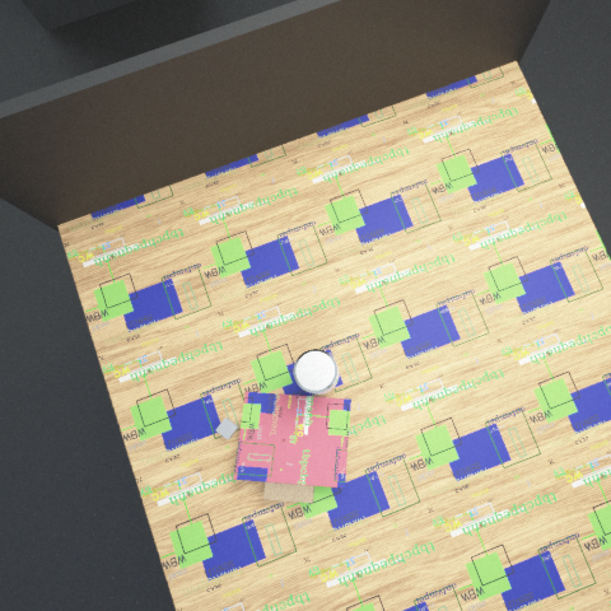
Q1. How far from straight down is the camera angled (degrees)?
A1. 11

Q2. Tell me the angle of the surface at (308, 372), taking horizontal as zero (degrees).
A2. 0

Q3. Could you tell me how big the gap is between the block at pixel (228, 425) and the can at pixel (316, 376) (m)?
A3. 0.126

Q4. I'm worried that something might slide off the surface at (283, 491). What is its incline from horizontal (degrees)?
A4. 0

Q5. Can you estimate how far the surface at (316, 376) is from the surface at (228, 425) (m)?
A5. 0.198

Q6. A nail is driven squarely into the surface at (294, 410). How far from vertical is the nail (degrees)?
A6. 12

